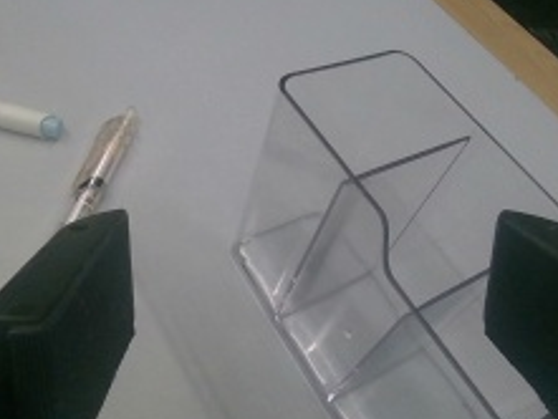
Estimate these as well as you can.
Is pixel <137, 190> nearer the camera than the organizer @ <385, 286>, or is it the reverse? The organizer @ <385, 286>.
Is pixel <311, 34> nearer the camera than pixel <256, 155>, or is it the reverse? Pixel <256, 155>.
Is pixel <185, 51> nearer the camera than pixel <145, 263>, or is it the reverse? Pixel <145, 263>.
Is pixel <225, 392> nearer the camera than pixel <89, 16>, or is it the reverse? Pixel <225, 392>.
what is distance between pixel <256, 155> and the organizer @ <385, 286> 15.0 cm.
